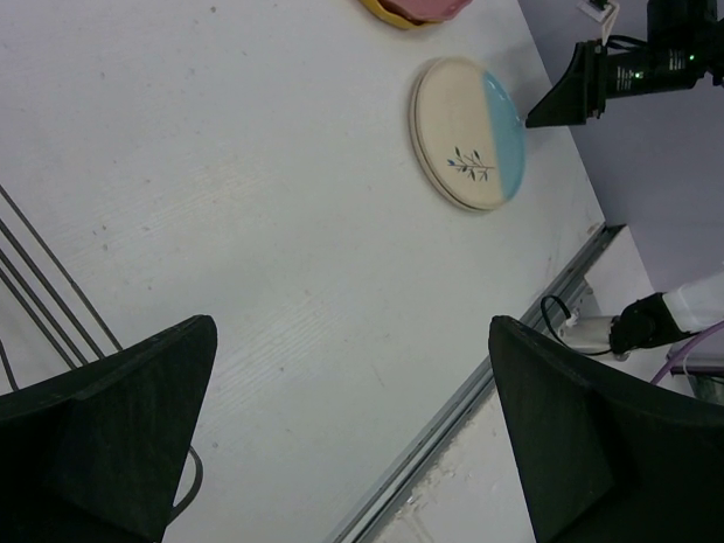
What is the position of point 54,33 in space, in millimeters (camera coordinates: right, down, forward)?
(-237, -184, 352)

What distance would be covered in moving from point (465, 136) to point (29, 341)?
20.75 inches

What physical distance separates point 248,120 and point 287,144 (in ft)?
0.144

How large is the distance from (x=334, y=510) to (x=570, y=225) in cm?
56.7

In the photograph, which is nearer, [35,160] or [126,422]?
[126,422]

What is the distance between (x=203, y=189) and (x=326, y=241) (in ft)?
0.425

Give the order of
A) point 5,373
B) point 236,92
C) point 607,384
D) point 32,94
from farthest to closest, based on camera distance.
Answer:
point 236,92 > point 32,94 > point 5,373 > point 607,384

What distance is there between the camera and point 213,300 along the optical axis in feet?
1.310

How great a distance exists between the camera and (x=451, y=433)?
21.18 inches

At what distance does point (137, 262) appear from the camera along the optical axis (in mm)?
368

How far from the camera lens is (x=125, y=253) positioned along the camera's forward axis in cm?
36.4

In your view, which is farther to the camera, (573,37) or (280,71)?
(573,37)

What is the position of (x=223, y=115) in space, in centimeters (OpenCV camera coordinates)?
(-12.8, -14.5, 42.3)

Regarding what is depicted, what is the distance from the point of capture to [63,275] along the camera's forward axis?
33.8cm

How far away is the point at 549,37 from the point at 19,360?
2.778 feet

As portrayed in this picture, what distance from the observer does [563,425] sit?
0.093 m

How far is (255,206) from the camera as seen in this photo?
0.432m

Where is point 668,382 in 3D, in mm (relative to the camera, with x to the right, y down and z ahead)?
(609, 221, 887)

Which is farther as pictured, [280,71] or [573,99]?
[573,99]

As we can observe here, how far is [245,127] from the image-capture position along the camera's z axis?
43.5 centimetres

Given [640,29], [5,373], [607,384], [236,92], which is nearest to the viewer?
[607,384]

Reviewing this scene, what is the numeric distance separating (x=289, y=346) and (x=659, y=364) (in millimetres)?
769

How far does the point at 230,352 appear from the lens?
403 mm
